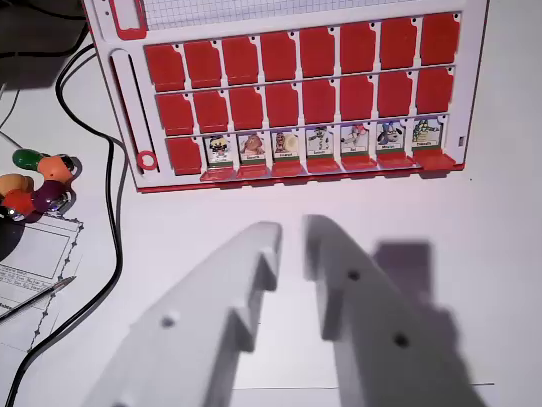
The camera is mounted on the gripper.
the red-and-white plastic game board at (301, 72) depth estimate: 28.5 centimeters.
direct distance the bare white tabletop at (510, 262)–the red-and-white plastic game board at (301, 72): 24.1 centimeters.
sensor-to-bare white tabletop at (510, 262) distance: 30.6 centimeters.
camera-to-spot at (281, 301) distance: 30.3 centimeters.
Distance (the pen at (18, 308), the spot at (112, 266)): 8.9 centimeters.
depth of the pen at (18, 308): 31.3 centimeters.
